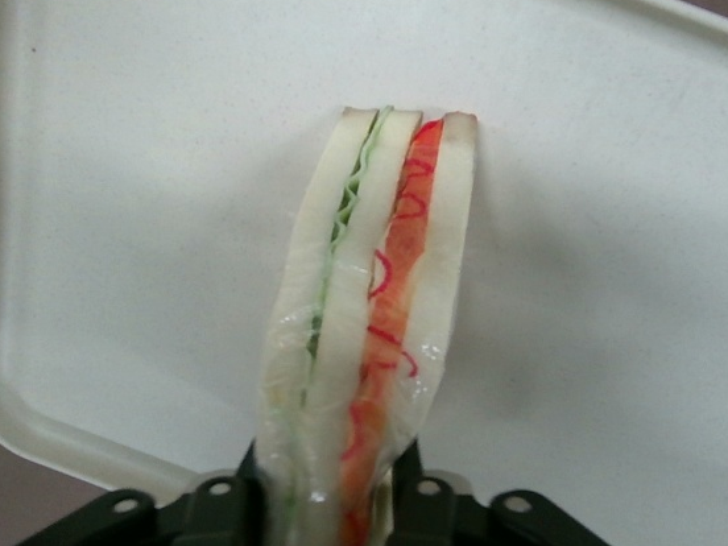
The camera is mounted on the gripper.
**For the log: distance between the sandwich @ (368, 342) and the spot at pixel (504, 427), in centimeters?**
About 11.0 cm apart.

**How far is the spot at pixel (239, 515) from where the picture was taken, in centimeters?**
10.7 cm from the camera.

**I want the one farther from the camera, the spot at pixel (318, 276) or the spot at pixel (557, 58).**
It's the spot at pixel (557, 58).

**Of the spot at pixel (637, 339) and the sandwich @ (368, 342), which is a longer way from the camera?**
The spot at pixel (637, 339), I'd say.

